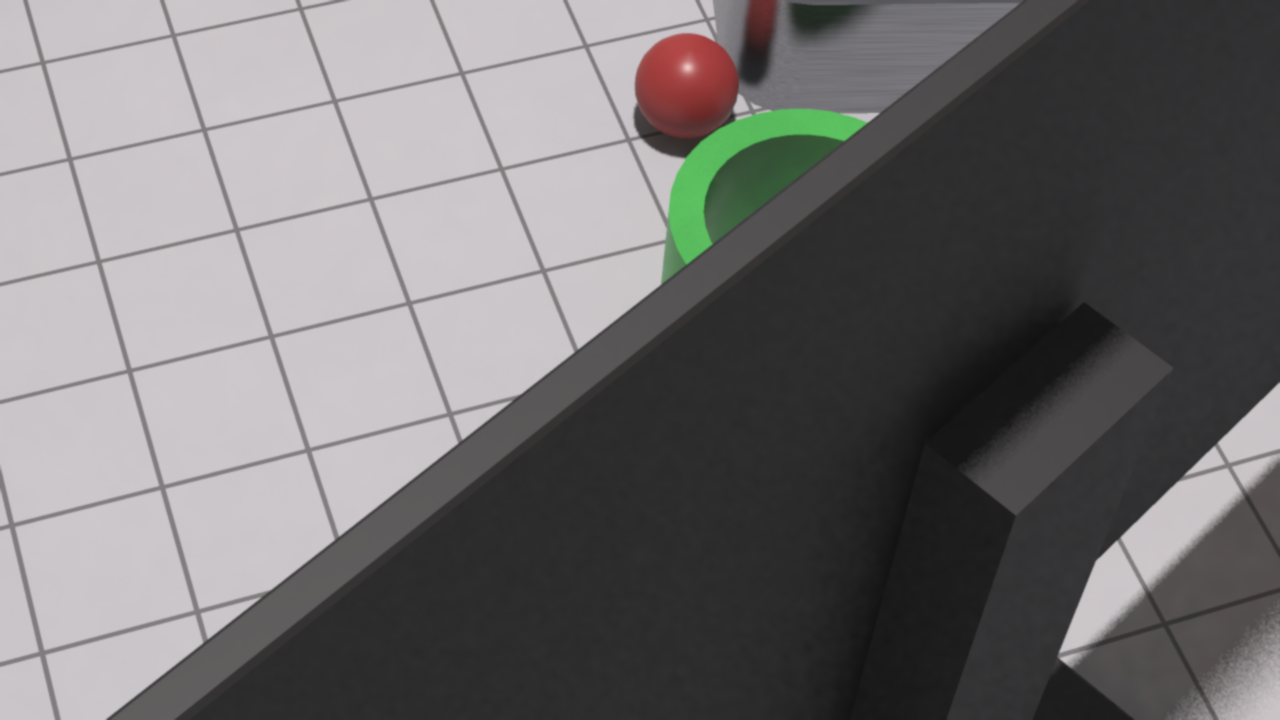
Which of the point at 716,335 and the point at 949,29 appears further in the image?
the point at 949,29

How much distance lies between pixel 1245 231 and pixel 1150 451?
0.097 meters

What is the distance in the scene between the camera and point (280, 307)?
872 millimetres

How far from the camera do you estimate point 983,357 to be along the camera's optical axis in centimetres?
51.1

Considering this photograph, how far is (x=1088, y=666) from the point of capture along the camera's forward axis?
0.803 meters

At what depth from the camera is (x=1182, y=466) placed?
74.0 centimetres

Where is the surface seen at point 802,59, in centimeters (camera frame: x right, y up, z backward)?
(6.2, 11.4, -91.6)

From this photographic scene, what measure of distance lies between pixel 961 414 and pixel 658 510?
0.117 meters

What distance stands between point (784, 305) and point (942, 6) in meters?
0.514

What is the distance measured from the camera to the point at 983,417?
1.695ft

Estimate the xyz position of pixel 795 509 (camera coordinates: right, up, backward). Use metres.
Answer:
(0.031, -0.030, -0.478)

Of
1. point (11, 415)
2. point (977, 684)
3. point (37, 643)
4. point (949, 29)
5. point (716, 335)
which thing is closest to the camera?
point (716, 335)

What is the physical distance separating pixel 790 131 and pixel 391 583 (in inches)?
21.10

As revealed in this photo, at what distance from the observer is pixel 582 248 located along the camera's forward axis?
2.938 ft

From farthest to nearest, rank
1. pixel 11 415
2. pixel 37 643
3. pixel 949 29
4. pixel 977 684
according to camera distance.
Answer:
pixel 949 29 > pixel 11 415 > pixel 37 643 > pixel 977 684

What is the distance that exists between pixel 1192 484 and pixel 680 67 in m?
0.241

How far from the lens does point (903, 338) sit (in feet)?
1.520

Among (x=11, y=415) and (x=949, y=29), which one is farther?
(x=949, y=29)

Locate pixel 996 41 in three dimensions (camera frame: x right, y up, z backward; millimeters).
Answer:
(62, 55, -417)

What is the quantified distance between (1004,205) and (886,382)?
42mm

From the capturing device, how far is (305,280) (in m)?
0.880

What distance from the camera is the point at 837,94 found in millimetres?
933

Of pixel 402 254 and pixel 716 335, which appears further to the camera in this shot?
pixel 402 254
